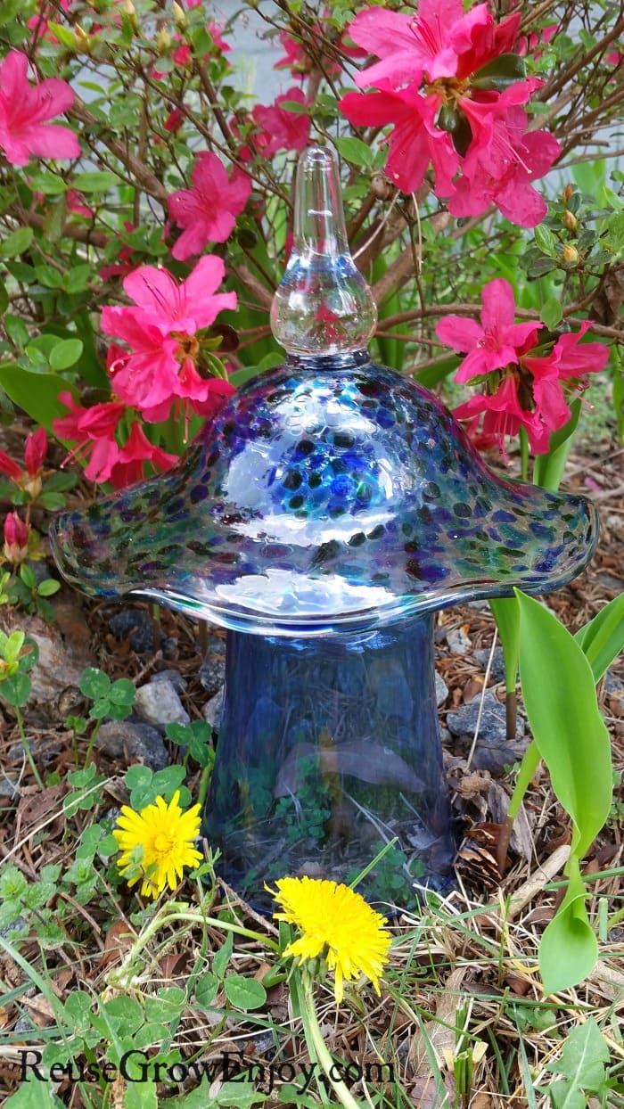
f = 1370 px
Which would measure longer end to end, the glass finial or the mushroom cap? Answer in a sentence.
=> Comparing the glass finial and the mushroom cap, the one that measures more along its longest axis is the mushroom cap.
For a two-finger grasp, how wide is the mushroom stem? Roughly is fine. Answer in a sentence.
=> Side to side, the width of the mushroom stem is about 12 centimeters.
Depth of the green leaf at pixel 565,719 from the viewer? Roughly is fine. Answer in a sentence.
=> The estimated depth of the green leaf at pixel 565,719 from the camera is 61 centimeters.
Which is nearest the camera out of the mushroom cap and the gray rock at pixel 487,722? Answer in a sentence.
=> From the camera's viewpoint, the closer of the mushroom cap and the gray rock at pixel 487,722 is the mushroom cap.
